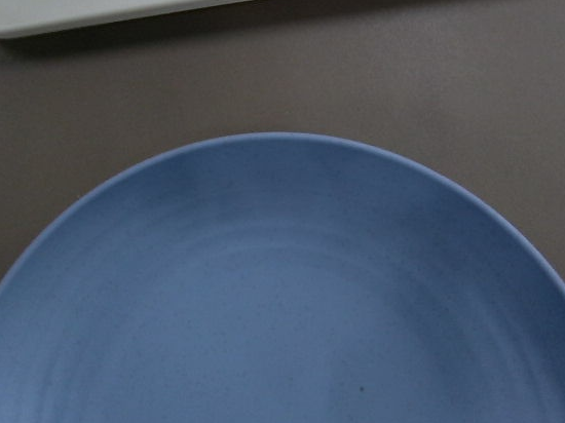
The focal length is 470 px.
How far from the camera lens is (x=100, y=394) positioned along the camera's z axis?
6.96 inches

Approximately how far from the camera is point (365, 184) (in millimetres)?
175

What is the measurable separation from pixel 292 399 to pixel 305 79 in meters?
0.130

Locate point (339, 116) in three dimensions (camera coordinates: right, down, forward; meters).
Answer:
(0.024, -0.040, 0.200)

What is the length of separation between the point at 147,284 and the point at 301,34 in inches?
4.91

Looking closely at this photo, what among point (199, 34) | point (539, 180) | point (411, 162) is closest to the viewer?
point (411, 162)

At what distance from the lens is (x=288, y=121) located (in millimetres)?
201

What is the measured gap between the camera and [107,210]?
171mm

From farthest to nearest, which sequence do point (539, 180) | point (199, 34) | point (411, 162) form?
point (199, 34) → point (539, 180) → point (411, 162)

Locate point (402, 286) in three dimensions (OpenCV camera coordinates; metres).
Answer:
(0.045, 0.029, 0.182)

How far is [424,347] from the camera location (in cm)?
17.8

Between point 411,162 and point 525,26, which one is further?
point 525,26

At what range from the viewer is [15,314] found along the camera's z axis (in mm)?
164

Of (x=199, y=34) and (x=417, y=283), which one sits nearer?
(x=417, y=283)

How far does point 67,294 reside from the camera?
0.563ft

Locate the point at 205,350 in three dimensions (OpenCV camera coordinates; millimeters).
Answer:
(-29, 53, 183)

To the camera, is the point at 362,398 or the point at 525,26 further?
the point at 525,26

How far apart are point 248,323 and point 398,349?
57 millimetres

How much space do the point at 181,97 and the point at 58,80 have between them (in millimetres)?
58

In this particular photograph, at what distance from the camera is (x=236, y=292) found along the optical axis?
18.6 centimetres

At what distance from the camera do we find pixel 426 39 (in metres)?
0.203

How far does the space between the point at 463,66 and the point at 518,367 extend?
12.0 centimetres

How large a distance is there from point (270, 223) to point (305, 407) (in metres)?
0.070
